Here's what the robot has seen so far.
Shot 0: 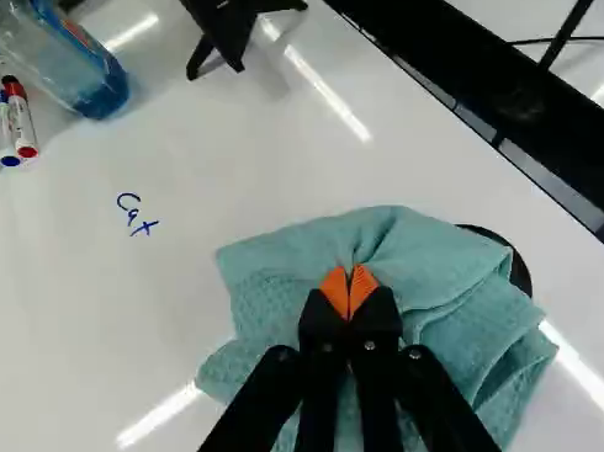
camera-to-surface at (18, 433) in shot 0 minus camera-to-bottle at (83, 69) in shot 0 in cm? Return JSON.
{"answer_cm": -5.3}
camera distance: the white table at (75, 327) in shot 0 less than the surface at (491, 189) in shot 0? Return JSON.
{"answer": false}
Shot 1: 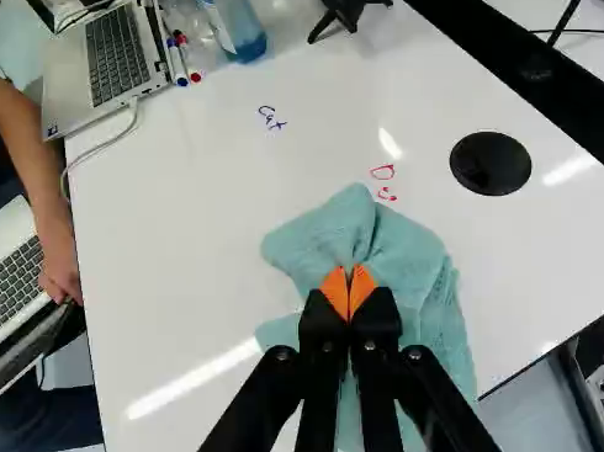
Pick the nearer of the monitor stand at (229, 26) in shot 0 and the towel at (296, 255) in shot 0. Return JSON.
{"answer": "towel"}
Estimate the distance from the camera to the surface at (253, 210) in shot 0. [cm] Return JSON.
{"answer_cm": 27.0}
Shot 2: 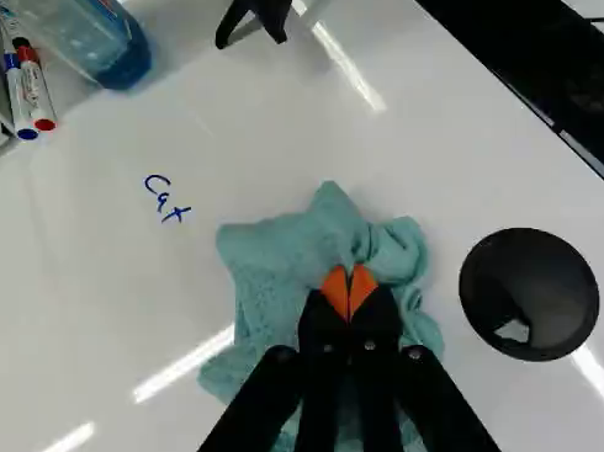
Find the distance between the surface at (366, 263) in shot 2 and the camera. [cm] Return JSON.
{"answer_cm": 18.0}
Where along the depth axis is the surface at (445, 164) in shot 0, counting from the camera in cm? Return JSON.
{"answer_cm": 23.4}
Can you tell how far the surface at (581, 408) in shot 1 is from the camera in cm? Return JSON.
{"answer_cm": 69.7}
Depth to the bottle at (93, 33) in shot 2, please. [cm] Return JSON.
{"answer_cm": 27.0}
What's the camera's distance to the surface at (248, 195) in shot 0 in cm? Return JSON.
{"answer_cm": 27.6}
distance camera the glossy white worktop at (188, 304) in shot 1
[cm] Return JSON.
{"answer_cm": 34.3}
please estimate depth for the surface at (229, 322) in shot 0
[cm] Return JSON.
{"answer_cm": 24.1}
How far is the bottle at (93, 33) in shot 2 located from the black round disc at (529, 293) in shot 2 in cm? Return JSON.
{"answer_cm": 39.8}
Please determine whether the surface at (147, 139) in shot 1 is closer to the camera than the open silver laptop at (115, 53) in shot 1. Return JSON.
{"answer": true}
